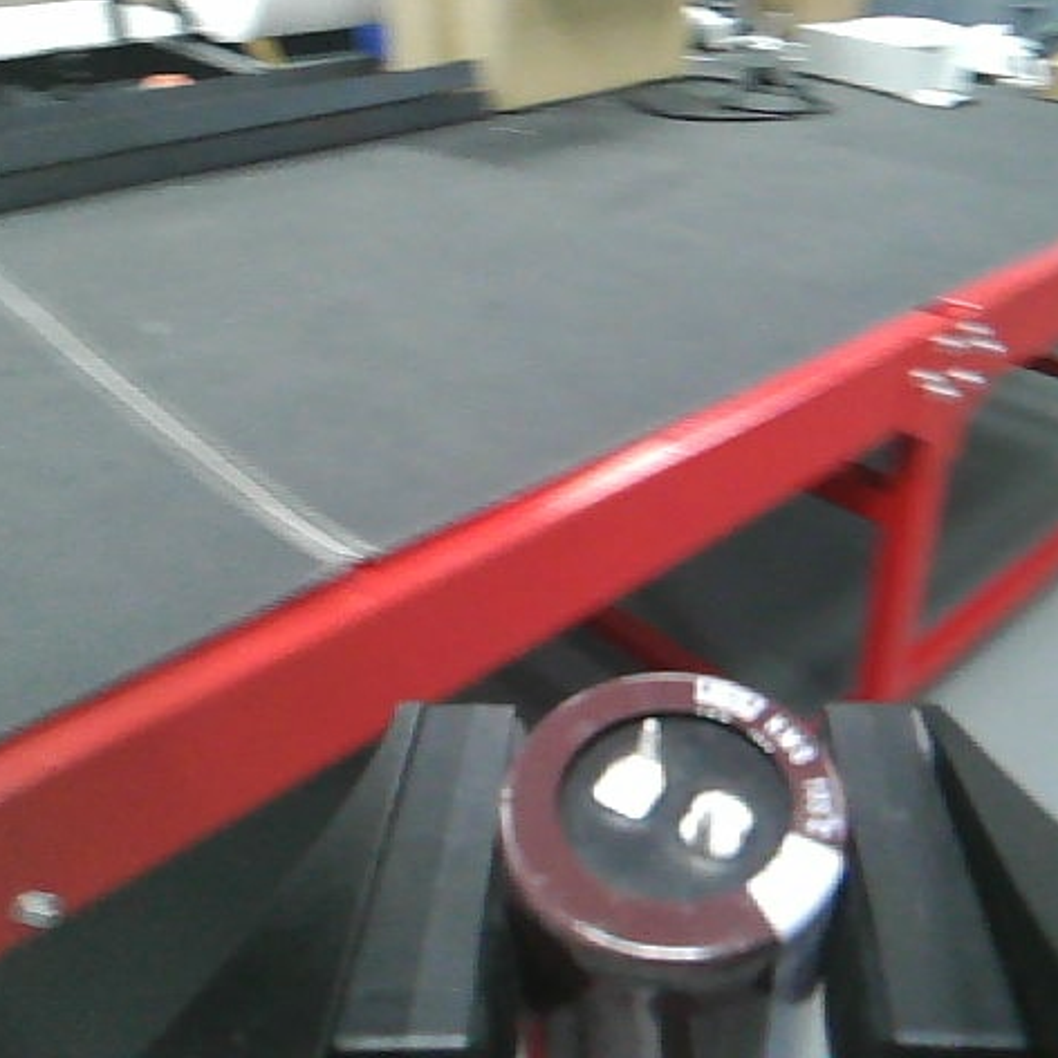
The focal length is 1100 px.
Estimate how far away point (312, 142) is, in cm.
139.4
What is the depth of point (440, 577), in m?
0.61
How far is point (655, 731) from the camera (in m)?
0.10
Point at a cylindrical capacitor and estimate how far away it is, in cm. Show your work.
Position in the image: (675, 817)
Edge pixels: (507, 865), (841, 865)
Size in the image = 841 − 507 = 334 px
Actual size ≈ 2.7 cm
Depth = focal length × actual size ÷ size in the image = 1100 × 2.7 ÷ 334 = 8.9 cm
